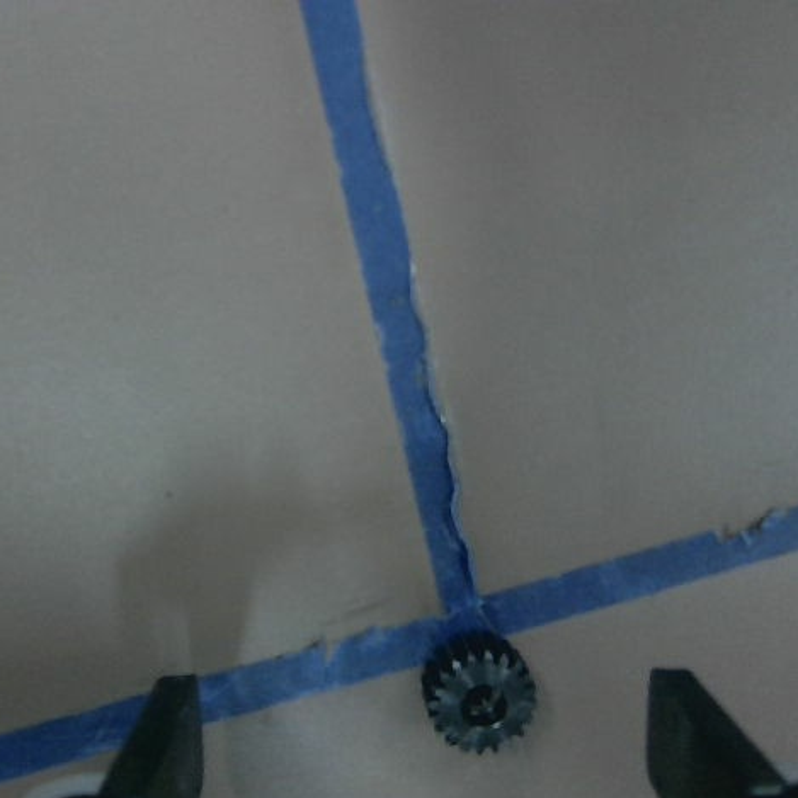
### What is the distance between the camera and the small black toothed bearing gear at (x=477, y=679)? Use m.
About 0.159 meters

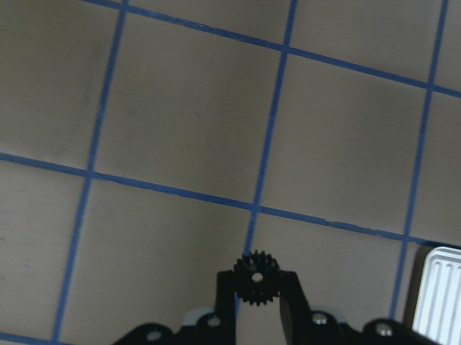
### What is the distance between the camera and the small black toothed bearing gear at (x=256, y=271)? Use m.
About 0.149 meters

